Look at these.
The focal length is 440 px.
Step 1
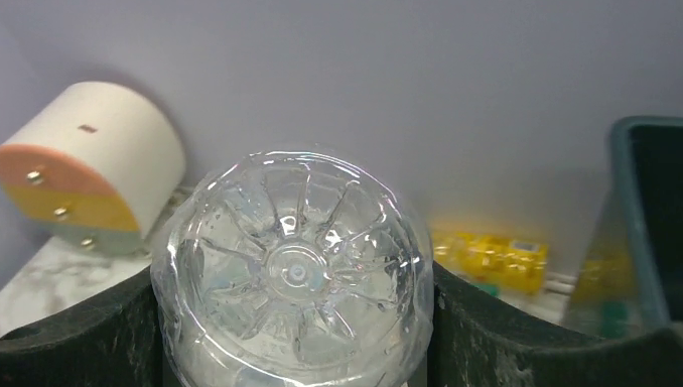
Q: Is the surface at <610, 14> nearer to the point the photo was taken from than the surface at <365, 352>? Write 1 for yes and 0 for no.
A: 0
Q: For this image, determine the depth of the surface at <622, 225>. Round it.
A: I'd estimate 30 centimetres.
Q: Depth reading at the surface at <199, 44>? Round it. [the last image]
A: About 58 centimetres from the camera.
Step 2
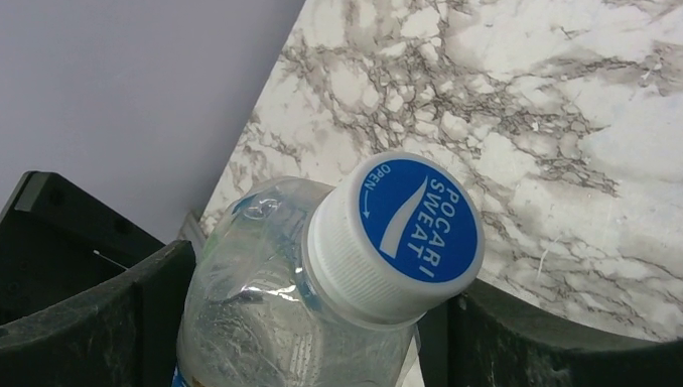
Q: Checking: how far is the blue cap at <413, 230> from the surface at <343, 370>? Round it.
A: The distance is about 4 centimetres.
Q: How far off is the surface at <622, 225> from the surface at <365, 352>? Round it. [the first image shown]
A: My estimate is 27 centimetres.
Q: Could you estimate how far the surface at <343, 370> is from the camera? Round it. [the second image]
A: Its depth is about 11 centimetres.
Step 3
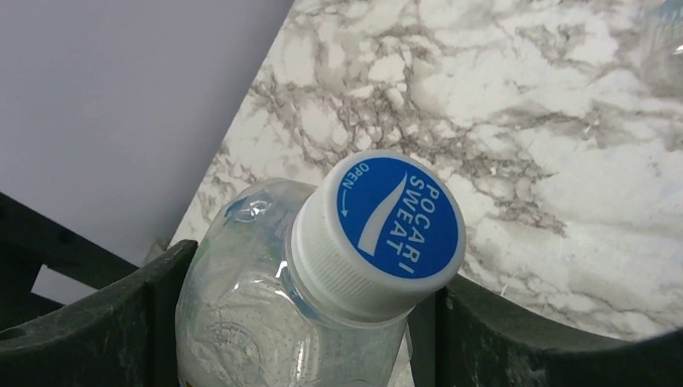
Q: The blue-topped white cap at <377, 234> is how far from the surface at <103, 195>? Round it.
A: My estimate is 75 centimetres.
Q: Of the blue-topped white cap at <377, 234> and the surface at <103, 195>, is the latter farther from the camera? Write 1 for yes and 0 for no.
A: 1
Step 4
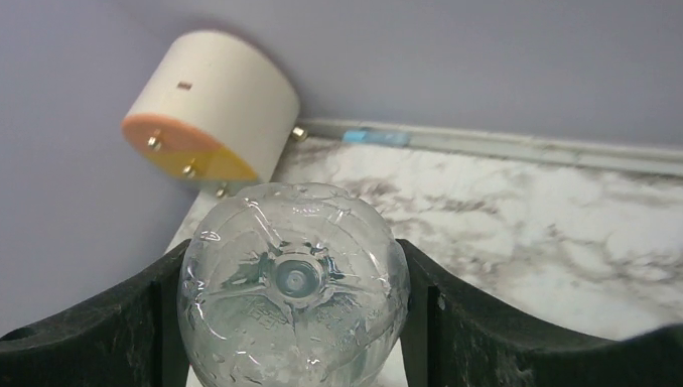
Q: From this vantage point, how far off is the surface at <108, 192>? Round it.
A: Maybe 78 centimetres.
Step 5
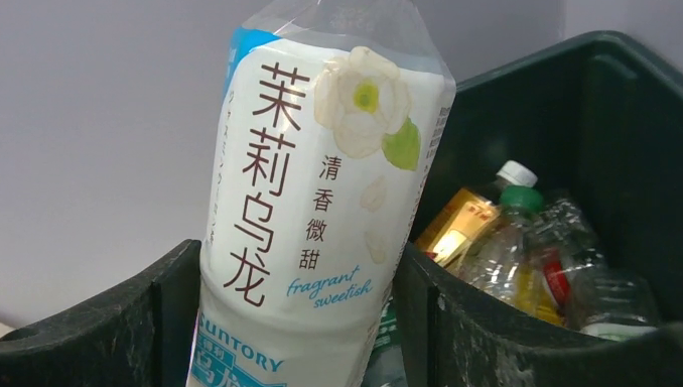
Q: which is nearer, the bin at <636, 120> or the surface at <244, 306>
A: The surface at <244, 306> sits closer.
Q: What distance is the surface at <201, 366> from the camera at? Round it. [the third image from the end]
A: 11 centimetres.
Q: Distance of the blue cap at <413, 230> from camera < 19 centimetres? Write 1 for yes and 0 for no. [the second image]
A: 1
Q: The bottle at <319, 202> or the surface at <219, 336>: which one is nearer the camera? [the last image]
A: the bottle at <319, 202>
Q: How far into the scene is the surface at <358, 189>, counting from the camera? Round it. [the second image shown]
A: Estimated at 9 centimetres.
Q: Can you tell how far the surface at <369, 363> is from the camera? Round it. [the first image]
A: That's 10 centimetres.
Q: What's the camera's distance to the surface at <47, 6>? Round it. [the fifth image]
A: Maybe 36 centimetres.
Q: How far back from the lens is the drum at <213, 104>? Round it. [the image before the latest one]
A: 60 centimetres or so.
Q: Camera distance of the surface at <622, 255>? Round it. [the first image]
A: Depth: 31 centimetres.
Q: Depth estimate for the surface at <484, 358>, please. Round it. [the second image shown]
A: 8 centimetres from the camera.
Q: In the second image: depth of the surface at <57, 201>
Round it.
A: 19 centimetres or so.
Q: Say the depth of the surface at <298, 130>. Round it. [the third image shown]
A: About 64 centimetres.
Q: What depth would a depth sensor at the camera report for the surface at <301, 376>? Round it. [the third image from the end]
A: About 11 centimetres from the camera.
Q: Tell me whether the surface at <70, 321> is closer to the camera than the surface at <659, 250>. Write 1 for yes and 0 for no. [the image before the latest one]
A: 1
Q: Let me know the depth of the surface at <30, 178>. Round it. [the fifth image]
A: 49 centimetres.
